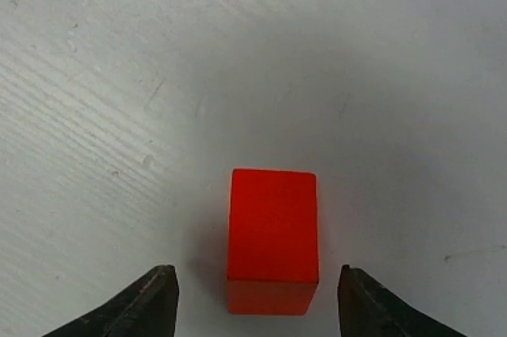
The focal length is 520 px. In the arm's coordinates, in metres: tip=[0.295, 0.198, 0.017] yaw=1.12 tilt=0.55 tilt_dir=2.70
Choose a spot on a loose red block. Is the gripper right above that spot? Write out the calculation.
Loose red block: at (273, 237)
Where the gripper would land: (254, 278)
Error right in the picture ≈ 0.005 m
Error up in the picture ≈ 0.015 m
Picture right, in the arm's axes = (cos(yaw), sin(yaw)) = (cos(1.12), sin(1.12)) = (0.436, 0.900)
Picture up, in the arm's axes = (-sin(yaw), cos(yaw)) = (-0.900, 0.436)
Move = error right * picture right + error up * picture up = 0.005 * (0.436, 0.900) + 0.015 * (-0.900, 0.436) = (-0.011, 0.011) m
Goal = tip + move = (0.295, 0.198) + (-0.011, 0.011) = (0.284, 0.209) m
Length of the move = sqrt((-0.011)^2 + 0.011^2) = 0.016 m
Lined up (within 0.02 m)? 0.016 < 0.02, so yes
